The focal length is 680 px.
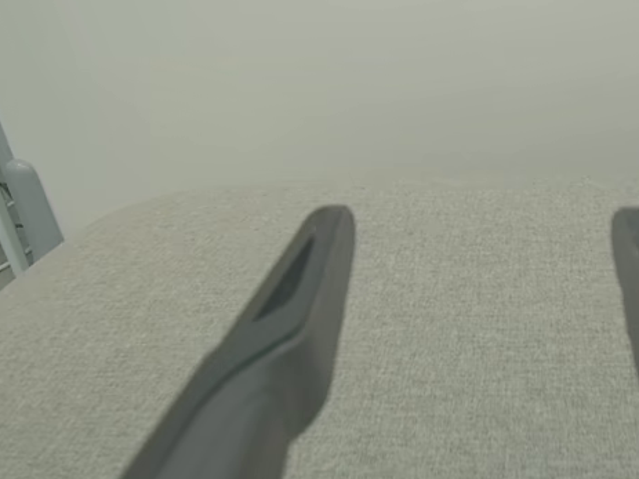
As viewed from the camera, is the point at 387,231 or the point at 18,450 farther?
the point at 387,231

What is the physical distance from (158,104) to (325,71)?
0.703 ft

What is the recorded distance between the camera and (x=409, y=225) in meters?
0.402

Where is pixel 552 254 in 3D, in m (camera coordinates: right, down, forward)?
(0.119, 0.009, 0.339)

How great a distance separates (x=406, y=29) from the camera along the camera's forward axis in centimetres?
70.6

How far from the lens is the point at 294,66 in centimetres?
77.5

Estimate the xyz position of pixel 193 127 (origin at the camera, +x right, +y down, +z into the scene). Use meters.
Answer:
(-0.143, -0.136, 0.864)

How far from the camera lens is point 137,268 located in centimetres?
43.5

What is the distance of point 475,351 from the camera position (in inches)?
11.42

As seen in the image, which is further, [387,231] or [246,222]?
[246,222]

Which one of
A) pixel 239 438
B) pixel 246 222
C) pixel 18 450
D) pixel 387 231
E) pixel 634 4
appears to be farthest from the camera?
pixel 634 4

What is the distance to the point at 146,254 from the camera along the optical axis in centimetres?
45.1

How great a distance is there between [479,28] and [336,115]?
0.197m

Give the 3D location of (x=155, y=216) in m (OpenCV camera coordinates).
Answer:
(-0.110, -0.018, 0.519)

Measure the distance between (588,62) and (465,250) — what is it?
399 mm

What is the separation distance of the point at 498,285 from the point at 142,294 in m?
0.193

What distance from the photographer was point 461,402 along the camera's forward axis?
0.876 ft

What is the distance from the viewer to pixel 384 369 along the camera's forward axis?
0.294m

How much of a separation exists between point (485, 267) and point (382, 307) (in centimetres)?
5.7

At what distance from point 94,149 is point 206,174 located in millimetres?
146

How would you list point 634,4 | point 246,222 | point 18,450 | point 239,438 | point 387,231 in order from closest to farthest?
point 239,438, point 18,450, point 387,231, point 246,222, point 634,4

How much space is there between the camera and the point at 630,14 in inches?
24.15
